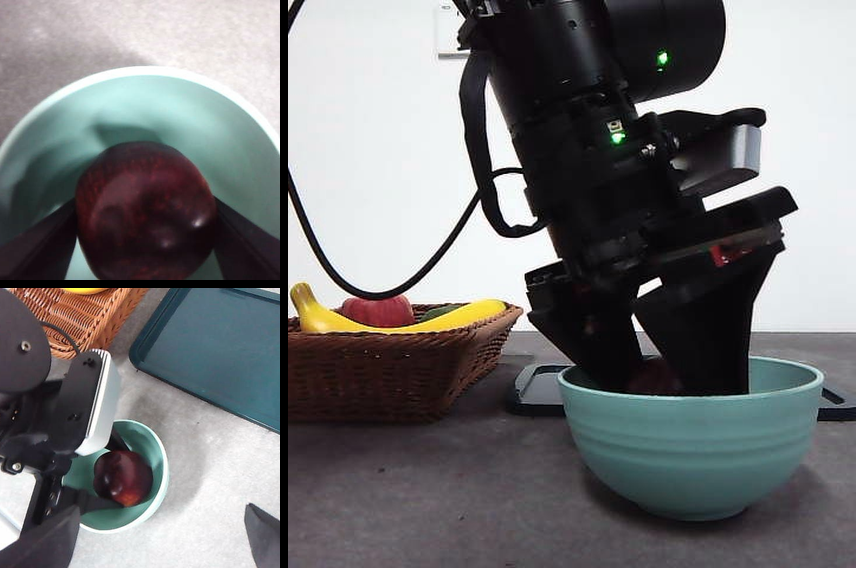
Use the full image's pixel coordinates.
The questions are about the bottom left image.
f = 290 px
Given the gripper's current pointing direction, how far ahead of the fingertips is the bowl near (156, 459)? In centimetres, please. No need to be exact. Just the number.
20
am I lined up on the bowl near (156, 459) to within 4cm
No.
